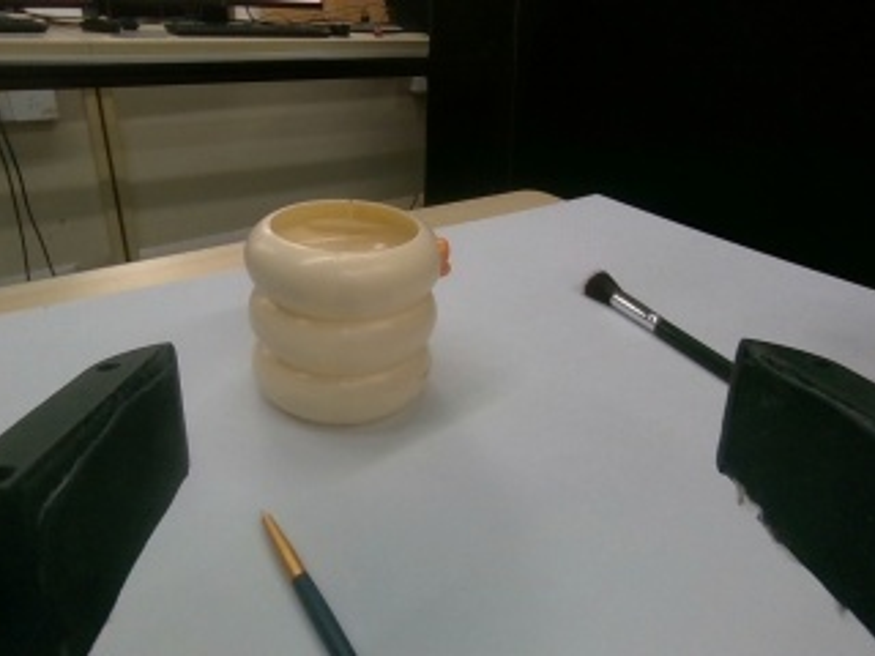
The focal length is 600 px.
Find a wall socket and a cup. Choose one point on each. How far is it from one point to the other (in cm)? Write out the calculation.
Wall socket: pixel (25, 105), depth ≈ 122.1 cm
Cup: pixel (348, 263), depth ≈ 27.4 cm
Difference across the image ≈ 86.0 cm
Depth difference = 122.1 - 27.4 = 94.7 cm
Total distance = sqrt(difference across the image^2 + depth difference^2) = sqrt(86.0^2 + 94.7^2) = 127.9 cm
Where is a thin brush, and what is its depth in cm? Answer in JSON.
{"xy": [600, 288], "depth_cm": 46.5}
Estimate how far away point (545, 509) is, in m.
0.276
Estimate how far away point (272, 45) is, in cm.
150.5
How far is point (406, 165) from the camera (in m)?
1.974
